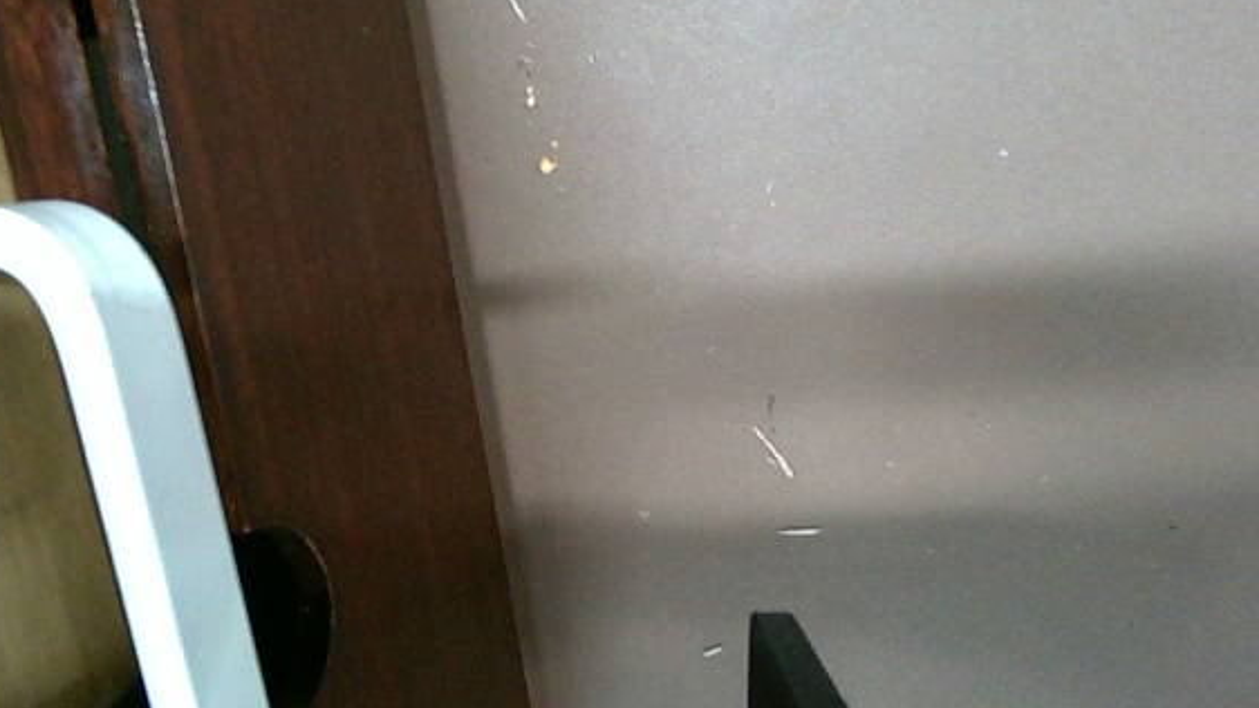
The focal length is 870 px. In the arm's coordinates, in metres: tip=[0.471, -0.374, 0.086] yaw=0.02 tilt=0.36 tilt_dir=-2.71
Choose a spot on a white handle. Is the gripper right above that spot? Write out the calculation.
White handle: at (90, 278)
Spot straight below the gripper: (622, 445)
Gap right in the picture: about -0.023 m
Gap up in the picture: about 0.079 m
Picture right, in the arm's axes = (cos(yaw), sin(yaw)) = (cos(0.02), sin(0.02)) = (1.000, 0.020)
Picture up, in the arm's axes = (-sin(yaw), cos(yaw)) = (-0.020, 1.000)
Move = gap right * picture right + gap up * picture up = -0.023 * (1.000, 0.020) + 0.079 * (-0.020, 1.000) = (-0.025, 0.079) m
Goal = tip + move = (0.471, -0.374) + (-0.025, 0.079) = (0.446, -0.295) m
Length of the move = sqrt((-0.025)^2 + 0.079^2) = 0.083 m
Lined up (within 0.02 m)? 0.083 >= 0.02, so no
